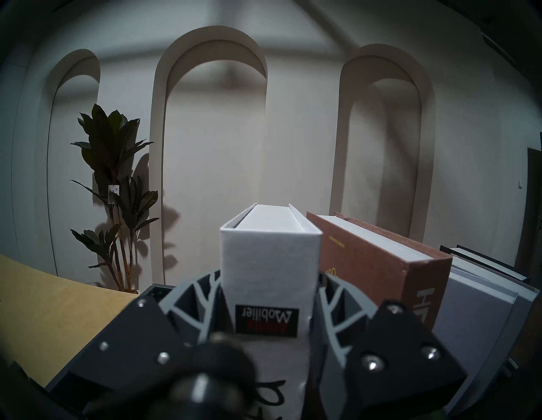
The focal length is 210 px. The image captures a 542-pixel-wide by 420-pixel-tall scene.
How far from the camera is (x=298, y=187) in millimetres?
1417

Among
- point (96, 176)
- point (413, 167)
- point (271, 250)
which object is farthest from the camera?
point (413, 167)

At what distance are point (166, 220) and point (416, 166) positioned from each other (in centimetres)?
211.6

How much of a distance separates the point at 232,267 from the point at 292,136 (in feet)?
4.568

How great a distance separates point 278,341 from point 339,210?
5.411 ft

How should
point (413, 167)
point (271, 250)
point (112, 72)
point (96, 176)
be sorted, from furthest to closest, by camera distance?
1. point (413, 167)
2. point (112, 72)
3. point (96, 176)
4. point (271, 250)

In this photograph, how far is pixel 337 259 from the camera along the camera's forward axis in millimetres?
190

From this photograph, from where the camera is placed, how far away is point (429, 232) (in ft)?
4.798

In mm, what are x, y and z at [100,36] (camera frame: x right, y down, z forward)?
(-1366, -1429, 1210)

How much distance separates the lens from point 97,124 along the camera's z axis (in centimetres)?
102.8

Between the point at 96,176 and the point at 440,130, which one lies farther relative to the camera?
the point at 440,130

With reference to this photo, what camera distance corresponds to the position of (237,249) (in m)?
0.088

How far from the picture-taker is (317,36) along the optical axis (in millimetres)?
1261

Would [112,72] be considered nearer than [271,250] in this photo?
No

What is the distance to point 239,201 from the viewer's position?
162.2 cm

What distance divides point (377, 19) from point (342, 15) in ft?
0.935

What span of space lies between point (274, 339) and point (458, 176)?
2.020 m

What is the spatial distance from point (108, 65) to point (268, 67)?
122.5 cm

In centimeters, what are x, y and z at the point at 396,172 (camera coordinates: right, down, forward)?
(104.1, -31.4, 159.6)

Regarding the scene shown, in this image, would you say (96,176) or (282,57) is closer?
(96,176)

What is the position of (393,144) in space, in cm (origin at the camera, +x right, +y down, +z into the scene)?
(100.9, -54.2, 156.3)

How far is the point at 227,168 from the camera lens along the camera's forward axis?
158.5 cm

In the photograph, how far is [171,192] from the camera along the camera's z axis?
161.1 centimetres
